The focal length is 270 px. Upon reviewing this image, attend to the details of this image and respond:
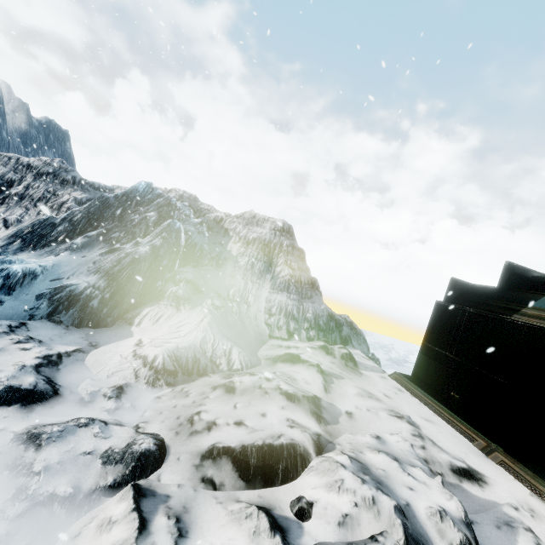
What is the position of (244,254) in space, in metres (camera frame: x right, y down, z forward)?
(-1.26, -0.84, 12.45)

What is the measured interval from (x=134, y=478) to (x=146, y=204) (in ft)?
37.0

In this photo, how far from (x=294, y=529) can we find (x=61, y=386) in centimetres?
469

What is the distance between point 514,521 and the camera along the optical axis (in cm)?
385

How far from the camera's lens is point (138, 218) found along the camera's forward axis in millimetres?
11633

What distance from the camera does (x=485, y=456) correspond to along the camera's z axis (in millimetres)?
5535

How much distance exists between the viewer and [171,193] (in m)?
16.5

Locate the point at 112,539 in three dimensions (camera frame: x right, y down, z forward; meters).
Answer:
(-1.61, 2.69, 2.74)

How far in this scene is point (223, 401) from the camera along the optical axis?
5.30 m

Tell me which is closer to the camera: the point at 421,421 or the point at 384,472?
the point at 384,472

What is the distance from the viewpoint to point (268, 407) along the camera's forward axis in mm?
5047

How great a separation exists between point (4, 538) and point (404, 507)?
436 cm

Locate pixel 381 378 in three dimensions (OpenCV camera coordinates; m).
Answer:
(3.48, 3.37, 8.66)

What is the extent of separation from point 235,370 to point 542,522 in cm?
597

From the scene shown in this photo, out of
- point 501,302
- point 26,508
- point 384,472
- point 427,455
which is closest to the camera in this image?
point 26,508

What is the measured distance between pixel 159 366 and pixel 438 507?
5.45 m

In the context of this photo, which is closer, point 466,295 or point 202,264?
point 466,295

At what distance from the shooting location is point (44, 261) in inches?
333

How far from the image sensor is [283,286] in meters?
11.5

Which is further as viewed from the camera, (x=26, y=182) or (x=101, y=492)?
(x=26, y=182)

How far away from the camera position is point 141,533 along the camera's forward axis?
2.73 meters

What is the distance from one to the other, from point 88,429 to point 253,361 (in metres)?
4.26

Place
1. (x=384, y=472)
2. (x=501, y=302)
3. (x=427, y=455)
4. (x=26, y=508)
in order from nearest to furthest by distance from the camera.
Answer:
(x=26, y=508), (x=384, y=472), (x=427, y=455), (x=501, y=302)
